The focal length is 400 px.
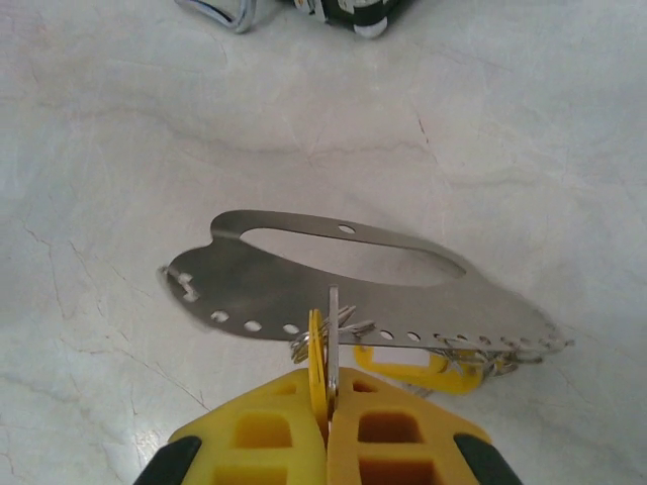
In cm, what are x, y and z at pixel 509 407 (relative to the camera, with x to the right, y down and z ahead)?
(8.0, 6.9, 16.6)

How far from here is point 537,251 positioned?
18.7 centimetres

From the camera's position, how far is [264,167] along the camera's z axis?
25.0cm

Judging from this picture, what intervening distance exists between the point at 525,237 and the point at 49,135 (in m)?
0.356

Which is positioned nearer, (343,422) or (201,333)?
(343,422)

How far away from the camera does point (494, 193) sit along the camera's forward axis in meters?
0.204

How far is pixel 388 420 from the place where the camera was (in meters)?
0.071

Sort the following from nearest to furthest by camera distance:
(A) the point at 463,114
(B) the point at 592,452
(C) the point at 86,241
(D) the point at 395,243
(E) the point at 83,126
(B) the point at 592,452, (D) the point at 395,243, (A) the point at 463,114, (C) the point at 86,241, (E) the point at 83,126

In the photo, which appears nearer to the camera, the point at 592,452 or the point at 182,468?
the point at 182,468

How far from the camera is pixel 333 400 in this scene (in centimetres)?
7.5

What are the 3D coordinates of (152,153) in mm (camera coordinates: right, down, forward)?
(-119, -65, 282)

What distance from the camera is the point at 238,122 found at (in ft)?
0.889

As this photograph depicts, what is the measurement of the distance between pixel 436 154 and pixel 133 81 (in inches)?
9.87

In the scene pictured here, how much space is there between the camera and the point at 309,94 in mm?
264

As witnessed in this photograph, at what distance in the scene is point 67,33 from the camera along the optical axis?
376mm

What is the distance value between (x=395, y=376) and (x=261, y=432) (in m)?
0.115

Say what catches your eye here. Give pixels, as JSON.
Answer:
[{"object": "keys", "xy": [331, 333]}, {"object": "keyring", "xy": [300, 348]}]

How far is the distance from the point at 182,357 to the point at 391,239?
12.8cm
